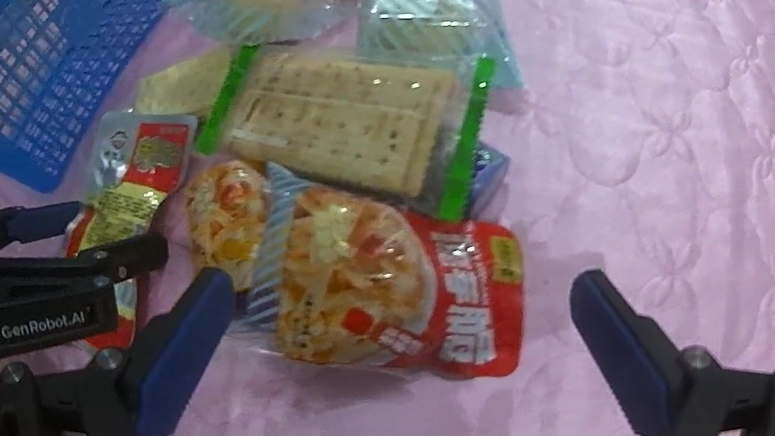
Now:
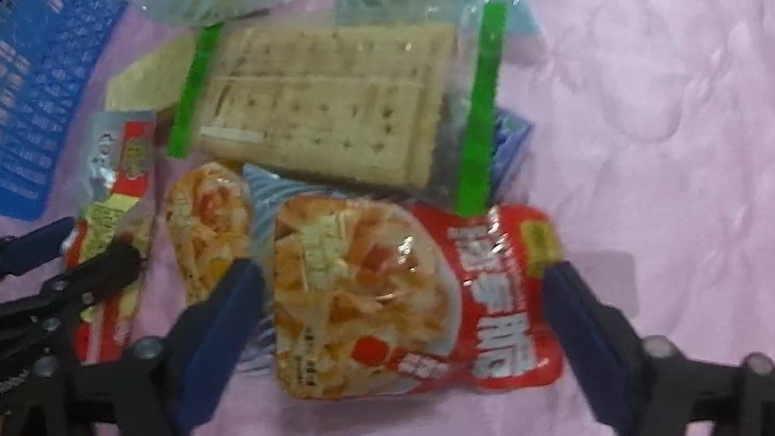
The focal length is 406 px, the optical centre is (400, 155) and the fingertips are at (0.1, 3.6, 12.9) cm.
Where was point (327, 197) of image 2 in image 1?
[338, 193]
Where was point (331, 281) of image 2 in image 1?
[334, 257]
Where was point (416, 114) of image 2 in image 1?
[416, 138]
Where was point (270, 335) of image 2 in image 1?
[270, 299]
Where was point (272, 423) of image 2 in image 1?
[262, 386]
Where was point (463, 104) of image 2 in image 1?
[453, 136]
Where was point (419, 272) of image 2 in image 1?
[404, 260]
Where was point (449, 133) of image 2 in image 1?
[440, 157]
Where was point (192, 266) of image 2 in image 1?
[206, 245]
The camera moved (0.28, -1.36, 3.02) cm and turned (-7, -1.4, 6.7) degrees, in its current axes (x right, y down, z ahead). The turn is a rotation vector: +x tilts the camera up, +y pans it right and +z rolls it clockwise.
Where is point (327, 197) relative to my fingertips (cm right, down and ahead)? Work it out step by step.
Match in image 1: (338, 193)
Lens distortion: small
With the camera's turn undone = (338, 193) rotated by (7, 1.4, -6.7) degrees = (350, 150)
Shift in y = 150 − 197 = -47 px
Pixels from centre = 150 − 155 = -5 px
Depth = (focal length × move down − pixels from centre × move ahead) / shift = (406 × (-1.36) − (-5) × 3.02) / (-47) = (-552.16 − (-15.1)) / (-47) = -537.06 / (-47) = 11.4 cm
Right of the camera = (x − centre x) × depth / focal length = (327 − 400) × 11.4 / 406 = -2.0 cm
Down from the camera = (y − centre y) × depth / focal length = (197 − 155) × 11.4 / 406 = 1.2 cm
Offset = (right, down, depth) − fingertips = (-2.0, 1.2, 11.4) − (0.1, 3.6, 12.9) = (-2.1, -2.4, -1.5) cm
Between the fingers? no
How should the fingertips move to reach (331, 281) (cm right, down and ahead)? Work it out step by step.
Match in image 1: (334, 257)
Lens distortion: small
With the camera's turn undone = (334, 257) rotated by (7, 1.4, -6.7) degrees = (355, 212)
Shift in y = 212 − 281 = -69 px
Pixels from centre = 212 − 155 = 57 px
Depth = (focal length × move down − pixels from centre × move ahead) / shift = (406 × (-1.36) − 57 × 3.02) / (-69) = (-552.16 − 172.14) / (-69) = -724.3 / (-69) = 10.5 cm
Right of the camera ≈ -1.9 cm
Down from the camera ≈ 3.4 cm
Offset = (right, down, depth) − fingertips = (-1.9, 3.4, 10.5) − (0.1, 3.6, 12.9) = (-2.0, -0.2, -2.4) cm
Between the fingers? yes
